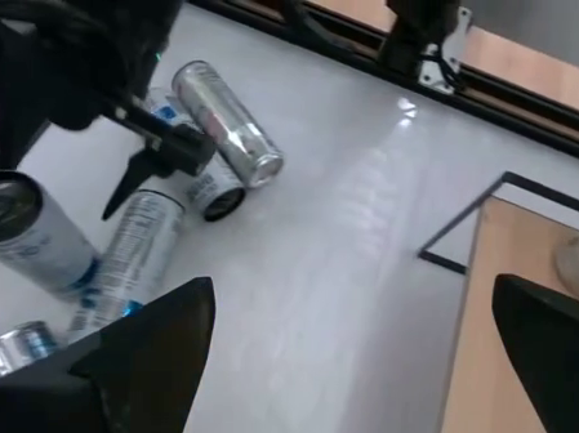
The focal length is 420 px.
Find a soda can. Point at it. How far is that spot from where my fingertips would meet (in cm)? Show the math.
Where the fingertips would meet: pixel (355, 301), depth ≈ 10.9 cm
Soda can: pixel (219, 114), depth ≈ 46.0 cm
Ahead = object depth - fingertip depth = 46.0 - 10.9 = 35.1 cm
Right of the fingertips ≈ -11.5 cm
Down from the fingertips ≈ -14.6 cm
Distance = √(ahead² + right² + down²) = √(35.1² + (-11.5)² + (-14.6)²) = 39.7 cm
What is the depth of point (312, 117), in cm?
55.3
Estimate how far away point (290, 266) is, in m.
0.464
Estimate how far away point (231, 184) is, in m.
0.430
